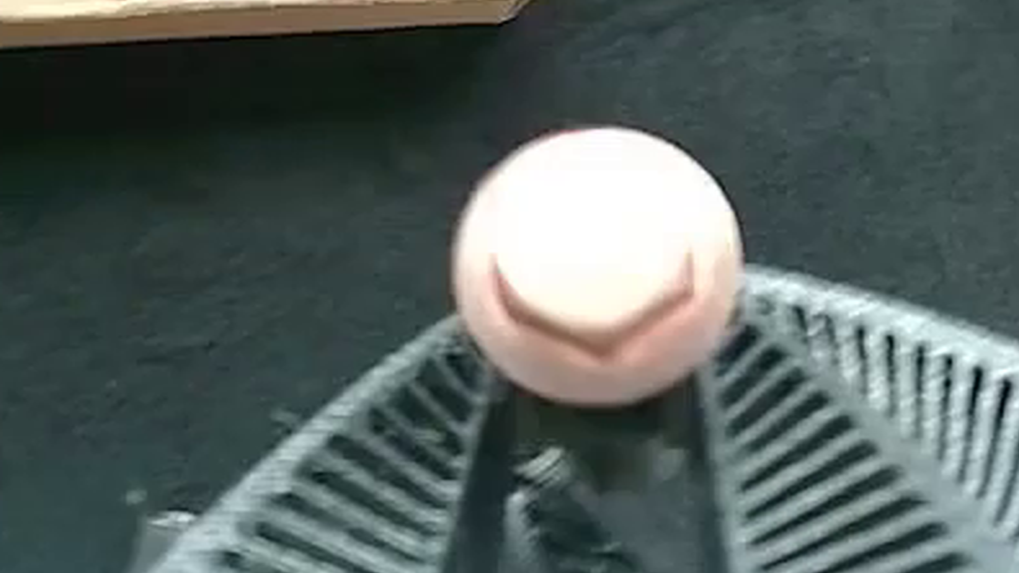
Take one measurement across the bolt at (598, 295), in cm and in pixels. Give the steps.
Physical size ≈ 2.3 cm
Endpoints: (598, 127), (598, 406)
Size in the image = 406 - 127 = 279 px
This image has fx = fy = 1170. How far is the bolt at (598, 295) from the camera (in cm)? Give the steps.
Depth = focal length · physical size / size in the image = 1170 · 2.3 / 279 = 9.6 cm
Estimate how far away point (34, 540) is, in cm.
25.1
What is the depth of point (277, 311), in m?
0.266
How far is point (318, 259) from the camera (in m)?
0.268
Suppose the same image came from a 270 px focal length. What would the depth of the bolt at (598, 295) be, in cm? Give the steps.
Depth = focal length · physical size / size in the image = 270 · 2.3 / 279 = 2.2 cm
